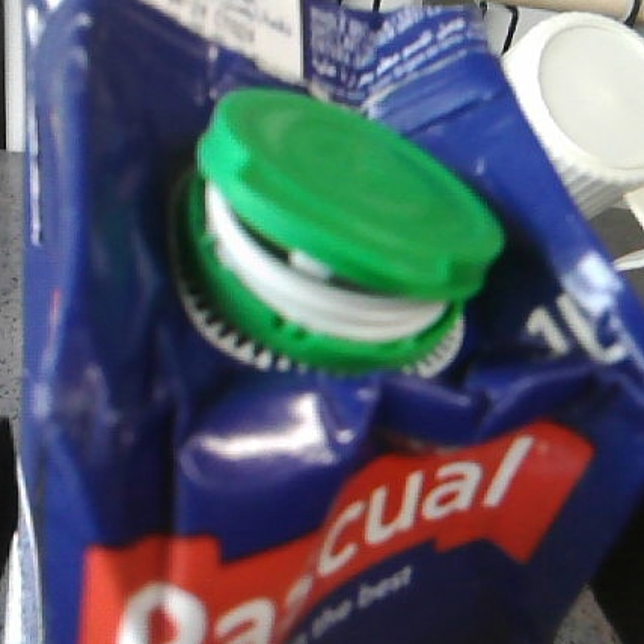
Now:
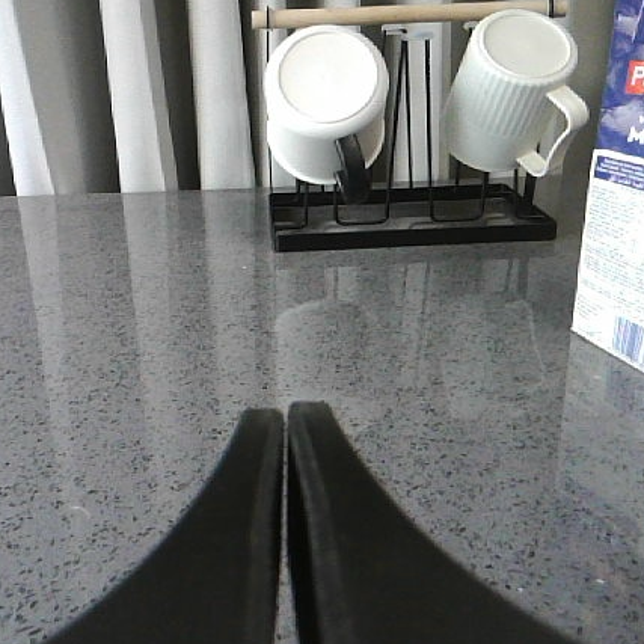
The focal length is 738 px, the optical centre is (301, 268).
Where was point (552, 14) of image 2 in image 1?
[633, 20]
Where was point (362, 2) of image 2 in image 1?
out of view
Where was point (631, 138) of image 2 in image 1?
out of view
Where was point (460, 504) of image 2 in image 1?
out of view
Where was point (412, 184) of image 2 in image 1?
hidden
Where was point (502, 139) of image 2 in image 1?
hidden
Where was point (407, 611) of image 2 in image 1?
on the gripper
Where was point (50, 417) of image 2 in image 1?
out of view
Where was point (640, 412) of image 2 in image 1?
out of view
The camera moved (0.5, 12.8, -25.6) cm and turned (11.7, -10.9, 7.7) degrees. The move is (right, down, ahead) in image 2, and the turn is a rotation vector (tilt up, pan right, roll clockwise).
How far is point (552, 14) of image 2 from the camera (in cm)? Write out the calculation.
Same point in image 1: (633, 20)
Lens distortion: small
With the camera's turn undone = (633, 20) rotated by (-11.7, 10.9, -7.7) degrees = (765, 109)
Parallax in x = 765 - 552 = 213 px
Pixels from centre = 765 - 301 = 464 px
Depth = (focal length * move right - pixels from centre * move ahead) / parallax = (738 * 0.5 - 464 * (-25.6)) / 213 = (369 - (-11878.4)) / 213 = 12247.4 / 213 = 57.5 cm
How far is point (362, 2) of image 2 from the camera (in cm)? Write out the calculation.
Same point in image 1: out of view, so can't triangulate
Depth by eye ≈ 72.9 cm
